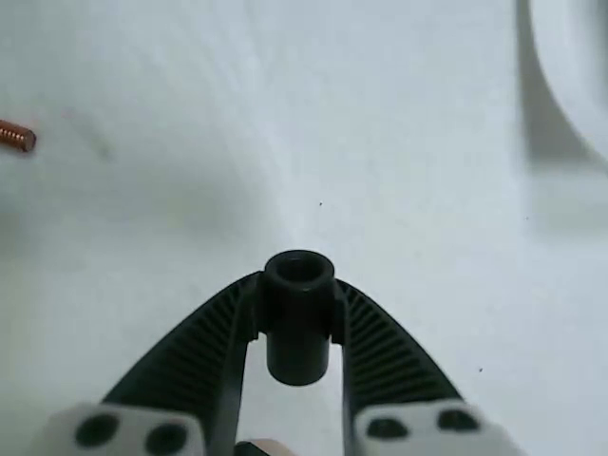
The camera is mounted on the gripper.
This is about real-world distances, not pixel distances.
1. What's the straight distance from the spot at (491, 213) over to the spot at (158, 296)?
15.0 cm
2. Say the depth of the black sleeve at (299, 318).
12.5 cm
3. What's the camera's distance to the spot at (82, 48)?
16.3 cm
